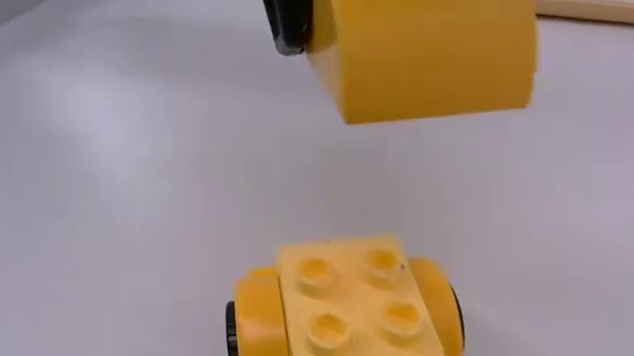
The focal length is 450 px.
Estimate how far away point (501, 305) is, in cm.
15.4
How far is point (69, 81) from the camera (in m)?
0.255
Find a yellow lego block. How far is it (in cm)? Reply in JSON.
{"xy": [355, 312], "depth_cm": 10.1}
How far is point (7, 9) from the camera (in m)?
0.312
